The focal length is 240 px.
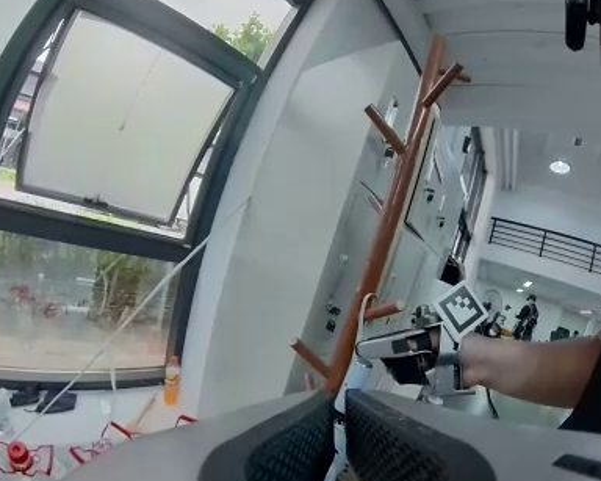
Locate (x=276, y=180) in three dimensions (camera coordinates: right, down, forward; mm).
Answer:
(-79, -192, 770)

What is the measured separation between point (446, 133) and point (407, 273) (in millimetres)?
2043

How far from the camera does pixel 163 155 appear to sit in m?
1.07

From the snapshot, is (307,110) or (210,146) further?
(210,146)

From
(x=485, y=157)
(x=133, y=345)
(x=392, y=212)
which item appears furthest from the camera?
(x=485, y=157)

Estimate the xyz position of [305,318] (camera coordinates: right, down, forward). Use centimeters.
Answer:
(1.0, 18.2, 53.2)

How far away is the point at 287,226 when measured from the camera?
0.67 metres

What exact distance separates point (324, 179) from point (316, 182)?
0.086 ft

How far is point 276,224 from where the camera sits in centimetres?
70.7

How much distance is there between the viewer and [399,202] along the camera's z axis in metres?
0.37

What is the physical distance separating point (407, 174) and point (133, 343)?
1.37 meters

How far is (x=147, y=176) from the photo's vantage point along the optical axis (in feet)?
3.47

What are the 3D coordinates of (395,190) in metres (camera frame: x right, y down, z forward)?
(0.156, -0.088, 0.378)

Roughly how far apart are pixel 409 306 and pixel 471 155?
5.01 metres

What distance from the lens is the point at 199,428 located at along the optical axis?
0.06 metres

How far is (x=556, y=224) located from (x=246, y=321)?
7.45 m

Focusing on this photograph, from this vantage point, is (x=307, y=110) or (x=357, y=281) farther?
(x=307, y=110)

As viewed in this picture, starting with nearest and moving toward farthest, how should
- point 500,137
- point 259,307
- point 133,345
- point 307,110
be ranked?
point 259,307, point 307,110, point 133,345, point 500,137

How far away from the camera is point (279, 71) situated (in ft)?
3.40

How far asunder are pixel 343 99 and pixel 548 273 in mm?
6982

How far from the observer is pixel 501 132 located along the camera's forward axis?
4007 mm

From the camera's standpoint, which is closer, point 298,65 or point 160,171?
point 298,65

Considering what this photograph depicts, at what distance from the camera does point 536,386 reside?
0.19 m
